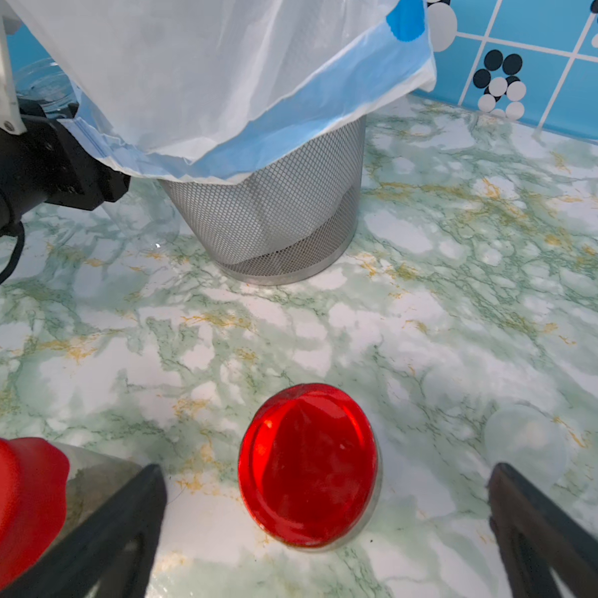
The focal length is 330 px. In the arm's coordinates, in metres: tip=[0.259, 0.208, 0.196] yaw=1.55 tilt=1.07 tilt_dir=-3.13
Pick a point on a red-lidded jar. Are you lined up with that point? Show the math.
Red-lidded jar: pixel (311, 468)
Where the gripper would land if lowered vertically: (327, 501)
Error right in the image ≈ -0.007 m
Error up in the image ≈ 0.012 m
Image right, in the arm's axes = (cos(yaw), sin(yaw)) = (cos(1.55), sin(1.55)) = (0.021, 1.000)
Image up, in the arm's axes = (-sin(yaw), cos(yaw)) = (-1.000, 0.021)
Move = error right × image right + error up × image up = -0.007 × (0.021, 1.000) + 0.012 × (-1.000, 0.021) = (-0.012, -0.007) m
New position = tip + move = (0.259, 0.208) + (-0.012, -0.007) = (0.247, 0.201) m
Length of the move = √((-0.012)² + (-0.007)²) = 0.014 m
Lined up (within 0.02 m)? 0.014 < 0.02, so yes
